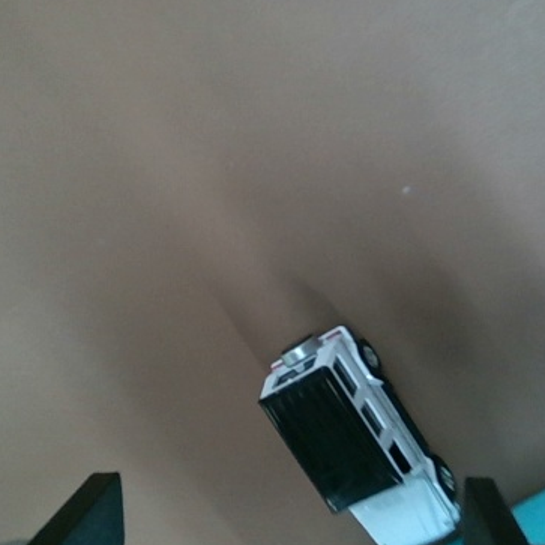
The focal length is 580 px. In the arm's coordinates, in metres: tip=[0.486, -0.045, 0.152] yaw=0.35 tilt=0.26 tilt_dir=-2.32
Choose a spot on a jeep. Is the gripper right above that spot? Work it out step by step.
Jeep: at (362, 439)
Where the gripper would land: (382, 324)
Offset right in the picture ≈ 0.001 m
Offset up in the picture ≈ -0.036 m
Picture right, in the arm's axes = (cos(yaw), sin(yaw)) = (cos(0.35), sin(0.35)) = (0.939, 0.343)
Picture up, in the arm's axes = (-sin(yaw), cos(yaw)) = (-0.343, 0.939)
Move = offset right × picture right + offset up × picture up = 0.001 × (0.939, 0.343) + (-0.036) × (-0.343, 0.939) = (0.013, -0.033) m
Goal = tip + move = (0.486, -0.045) + (0.013, -0.033) = (0.499, -0.078) m
Length of the move = √(0.013² + (-0.033)²) = 0.035 m
Lined up (within 0.02 m)? 0.035 ≥ 0.02, so no
